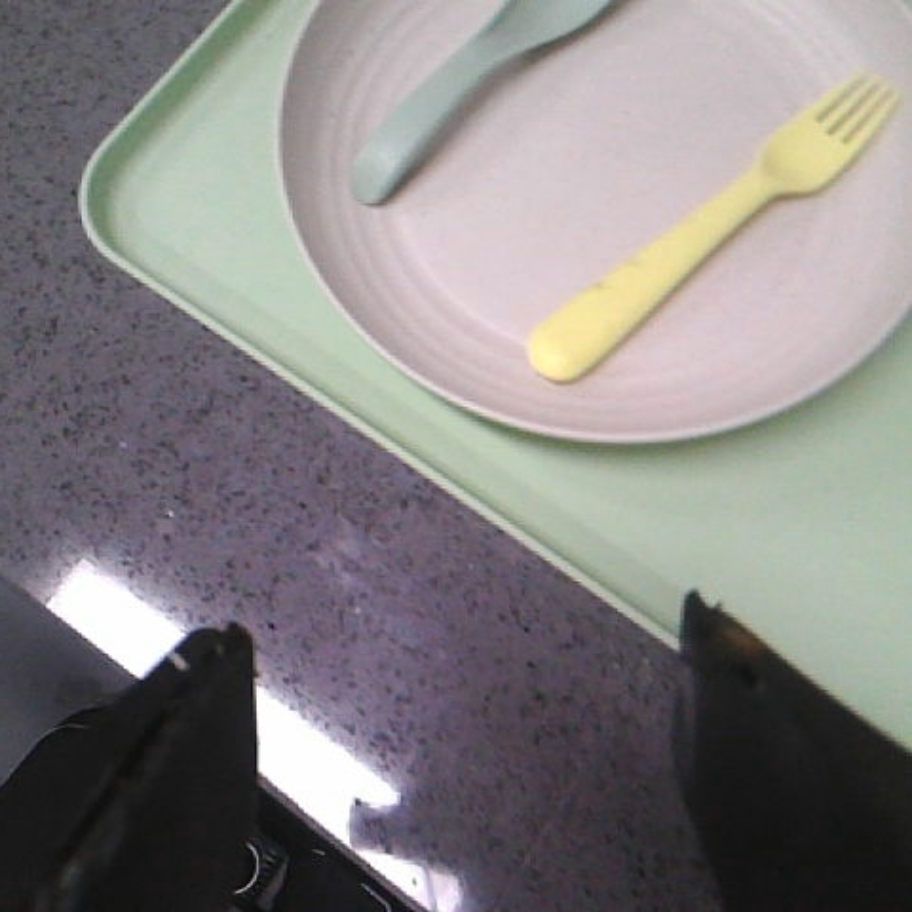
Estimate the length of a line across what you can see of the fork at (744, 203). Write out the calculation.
Actual size ≈ 16.0 cm
Edge pixels: (540, 371), (890, 85)
Size in the image = √((890 − 540)² + (371 − 85)²) = 452 px
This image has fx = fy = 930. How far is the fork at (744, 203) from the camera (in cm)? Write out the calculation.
Depth = focal length × actual size / size in the image = 930 × 16.0 / 452 = 32.9 cm
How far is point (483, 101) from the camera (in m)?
0.351
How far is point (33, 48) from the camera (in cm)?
37.5
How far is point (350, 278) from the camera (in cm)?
31.3
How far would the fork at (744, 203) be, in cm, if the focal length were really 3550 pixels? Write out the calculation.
Depth = focal length × actual size / size in the image = 3550 × 16.0 / 452 = 125.7 cm
